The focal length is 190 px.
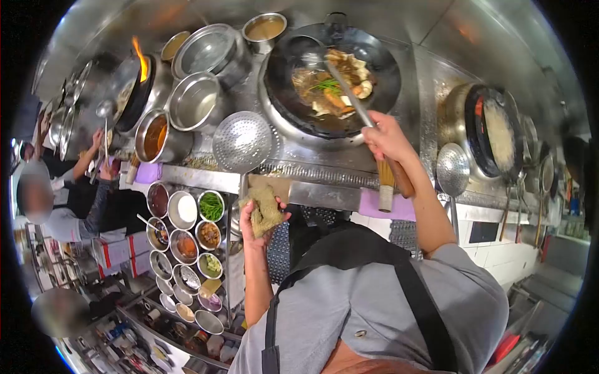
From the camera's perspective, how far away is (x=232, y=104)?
2.418 feet

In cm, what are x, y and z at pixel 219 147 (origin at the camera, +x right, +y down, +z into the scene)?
(-33.5, -15.5, 69.2)

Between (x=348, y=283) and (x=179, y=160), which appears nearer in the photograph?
(x=348, y=283)

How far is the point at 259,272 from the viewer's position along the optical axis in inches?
17.65

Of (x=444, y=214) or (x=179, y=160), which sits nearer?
(x=444, y=214)

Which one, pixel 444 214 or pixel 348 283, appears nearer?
pixel 348 283

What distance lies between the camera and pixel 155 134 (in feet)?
2.030

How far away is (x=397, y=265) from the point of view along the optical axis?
255 millimetres

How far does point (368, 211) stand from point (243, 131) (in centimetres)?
55.9

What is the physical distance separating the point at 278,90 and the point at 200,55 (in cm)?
43.3

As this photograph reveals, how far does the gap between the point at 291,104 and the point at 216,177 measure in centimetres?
39.4

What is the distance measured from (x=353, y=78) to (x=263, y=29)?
1.871 ft

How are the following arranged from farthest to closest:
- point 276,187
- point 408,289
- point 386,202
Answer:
point 276,187
point 386,202
point 408,289

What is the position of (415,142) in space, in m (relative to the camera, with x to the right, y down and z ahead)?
(0.466, -0.184, 0.691)

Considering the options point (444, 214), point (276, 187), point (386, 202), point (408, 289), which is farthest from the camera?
point (276, 187)

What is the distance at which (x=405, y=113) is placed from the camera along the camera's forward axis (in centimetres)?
71.4

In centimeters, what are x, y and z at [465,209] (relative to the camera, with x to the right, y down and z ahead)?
(76.0, 10.9, 66.1)

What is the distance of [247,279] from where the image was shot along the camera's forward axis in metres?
0.442

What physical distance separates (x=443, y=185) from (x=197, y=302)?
1289mm

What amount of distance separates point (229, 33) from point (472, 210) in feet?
4.487

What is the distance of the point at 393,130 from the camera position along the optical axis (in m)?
0.343

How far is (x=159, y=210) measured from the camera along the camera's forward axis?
26.14 inches

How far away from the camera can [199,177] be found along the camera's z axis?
685 millimetres
